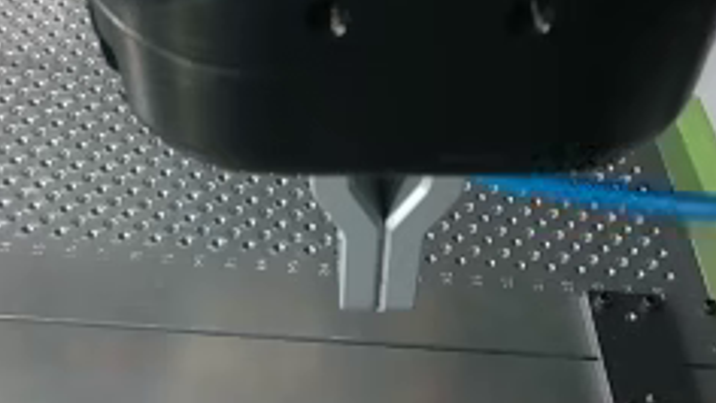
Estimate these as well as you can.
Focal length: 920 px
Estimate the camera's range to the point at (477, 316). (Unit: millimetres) It's 577 mm away.
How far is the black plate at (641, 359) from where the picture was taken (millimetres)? It's about 568 mm away.
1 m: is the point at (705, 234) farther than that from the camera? Nope
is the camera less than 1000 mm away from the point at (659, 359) Yep
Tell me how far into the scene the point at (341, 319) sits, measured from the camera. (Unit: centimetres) Close to 56.1 cm.
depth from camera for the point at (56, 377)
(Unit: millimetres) Somewhere near 504 mm.
